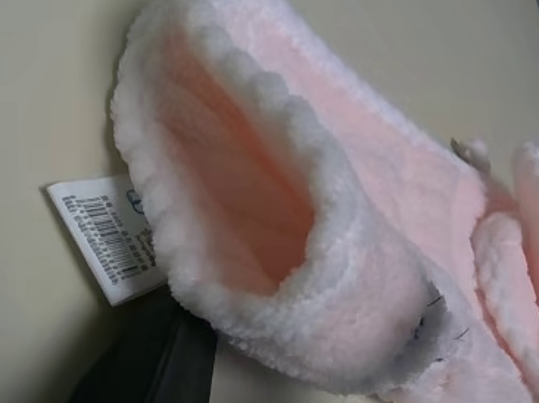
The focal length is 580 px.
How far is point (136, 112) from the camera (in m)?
0.117
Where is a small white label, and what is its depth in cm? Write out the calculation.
Position in the image: (102, 211)
Edges: (86, 182), (145, 292)
Apparent size = sqrt((145 - 86)^2 + (292 - 182)^2) = 125 px
Real size ≈ 2.4 cm
Depth = focal length * real size / apparent size = 580 * 2.4 / 125 = 11.1 cm
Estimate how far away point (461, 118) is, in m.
0.348
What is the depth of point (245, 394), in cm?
13.1
